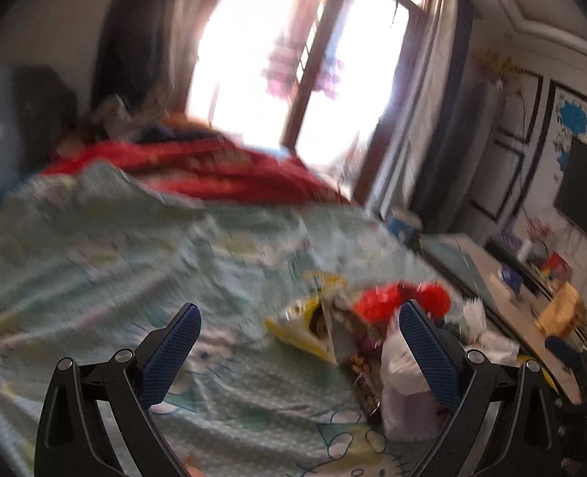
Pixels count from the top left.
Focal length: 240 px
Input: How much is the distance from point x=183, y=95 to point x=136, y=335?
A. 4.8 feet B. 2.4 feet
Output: A. 4.8 feet
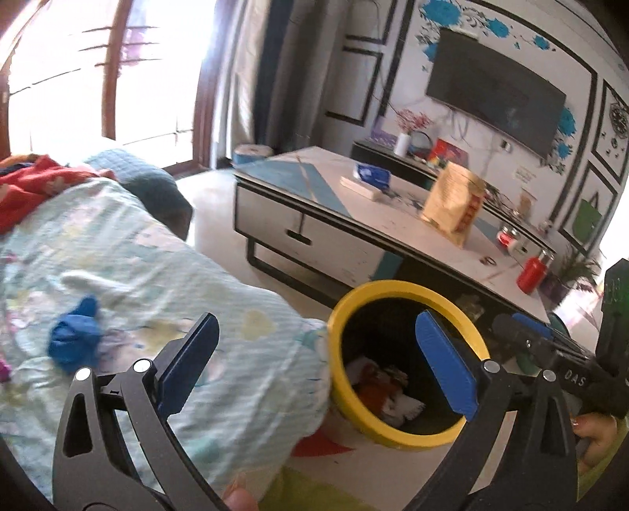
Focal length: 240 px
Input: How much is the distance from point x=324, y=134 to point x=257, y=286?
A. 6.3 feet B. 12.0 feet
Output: A. 6.3 feet
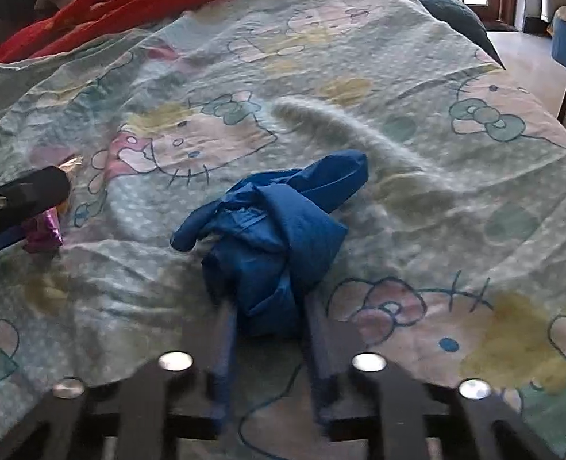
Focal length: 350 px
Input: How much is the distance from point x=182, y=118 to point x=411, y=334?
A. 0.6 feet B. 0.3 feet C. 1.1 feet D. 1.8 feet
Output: A. 0.6 feet
